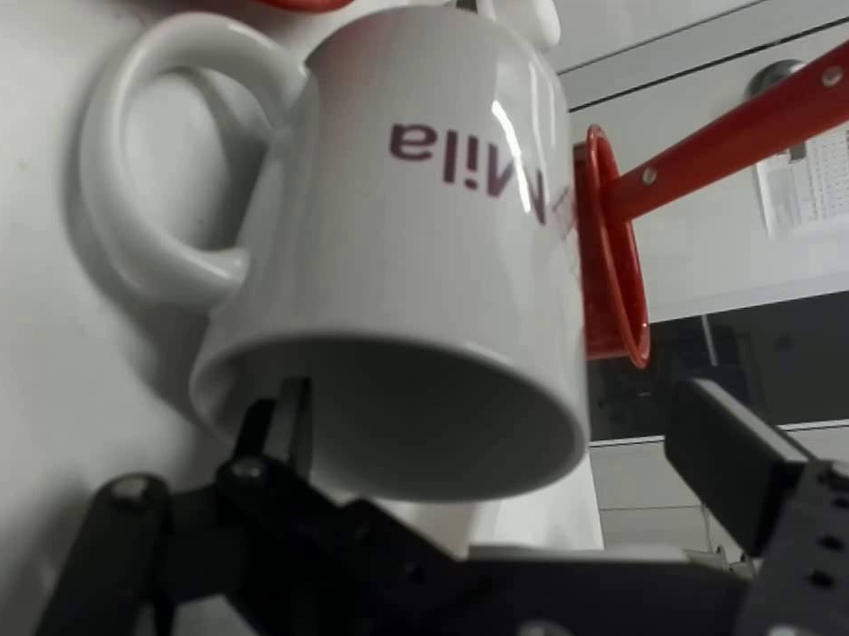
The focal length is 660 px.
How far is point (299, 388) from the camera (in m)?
0.146
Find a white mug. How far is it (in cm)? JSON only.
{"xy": [392, 288], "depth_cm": 11.7}
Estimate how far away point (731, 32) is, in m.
2.594
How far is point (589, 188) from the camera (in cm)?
20.9
